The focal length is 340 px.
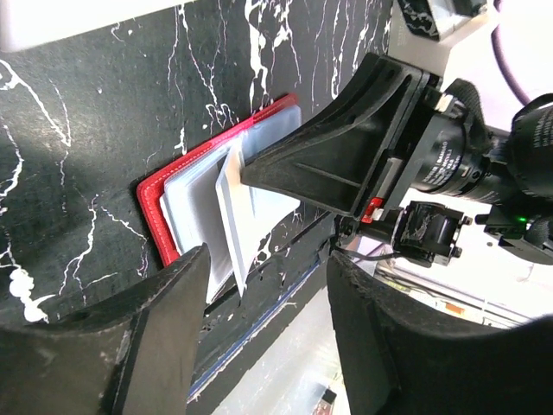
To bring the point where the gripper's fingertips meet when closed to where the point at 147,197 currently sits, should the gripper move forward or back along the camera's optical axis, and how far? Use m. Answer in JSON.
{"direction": "forward", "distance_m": 0.025}

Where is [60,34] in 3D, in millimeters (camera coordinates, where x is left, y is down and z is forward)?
(59, -50, 94)

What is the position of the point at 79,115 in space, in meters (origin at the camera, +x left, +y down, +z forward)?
(0.079, -0.039, 0.139)

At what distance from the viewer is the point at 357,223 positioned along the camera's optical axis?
517 mm

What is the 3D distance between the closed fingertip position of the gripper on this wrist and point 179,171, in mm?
74

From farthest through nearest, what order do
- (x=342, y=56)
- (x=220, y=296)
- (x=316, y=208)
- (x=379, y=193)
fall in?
1. (x=316, y=208)
2. (x=342, y=56)
3. (x=220, y=296)
4. (x=379, y=193)

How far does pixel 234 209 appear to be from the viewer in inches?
8.49

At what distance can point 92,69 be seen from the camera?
0.137 m

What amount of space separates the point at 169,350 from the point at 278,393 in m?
0.449

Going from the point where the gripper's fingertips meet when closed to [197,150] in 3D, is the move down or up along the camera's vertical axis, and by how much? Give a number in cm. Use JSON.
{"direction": "up", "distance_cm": 5.4}

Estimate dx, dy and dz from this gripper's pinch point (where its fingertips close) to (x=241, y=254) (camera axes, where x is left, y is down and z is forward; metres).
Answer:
(0.017, 0.011, 0.077)

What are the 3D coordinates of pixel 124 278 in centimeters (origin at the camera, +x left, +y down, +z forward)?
(7.9, 3.8, 18.4)

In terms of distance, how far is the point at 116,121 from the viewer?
0.153m

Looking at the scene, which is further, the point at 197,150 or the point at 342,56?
the point at 342,56

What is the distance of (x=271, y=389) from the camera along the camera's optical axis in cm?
44.6

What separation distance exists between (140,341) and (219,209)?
0.149 m

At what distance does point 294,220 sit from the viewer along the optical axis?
349 mm

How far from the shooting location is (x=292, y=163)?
225mm

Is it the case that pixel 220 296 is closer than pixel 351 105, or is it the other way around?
pixel 351 105

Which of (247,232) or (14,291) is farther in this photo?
(247,232)

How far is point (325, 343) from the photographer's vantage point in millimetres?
630

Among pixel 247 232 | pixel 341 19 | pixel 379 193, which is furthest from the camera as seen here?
pixel 341 19

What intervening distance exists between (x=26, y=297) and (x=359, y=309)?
138 millimetres

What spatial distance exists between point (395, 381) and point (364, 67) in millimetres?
209

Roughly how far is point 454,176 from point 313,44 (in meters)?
0.154

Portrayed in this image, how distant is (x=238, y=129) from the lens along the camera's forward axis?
0.222m

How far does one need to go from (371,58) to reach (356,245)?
16.24 inches
